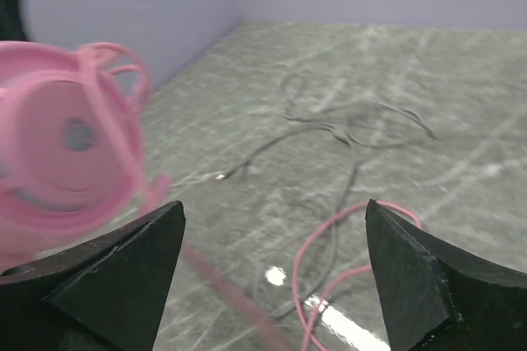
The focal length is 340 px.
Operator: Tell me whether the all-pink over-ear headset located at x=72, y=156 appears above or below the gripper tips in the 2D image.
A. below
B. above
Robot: B
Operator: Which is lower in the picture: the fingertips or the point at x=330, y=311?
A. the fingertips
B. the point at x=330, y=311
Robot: B
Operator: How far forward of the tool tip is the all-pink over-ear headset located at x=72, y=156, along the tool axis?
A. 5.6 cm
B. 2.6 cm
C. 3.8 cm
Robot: B
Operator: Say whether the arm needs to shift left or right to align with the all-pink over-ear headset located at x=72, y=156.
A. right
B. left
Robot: B
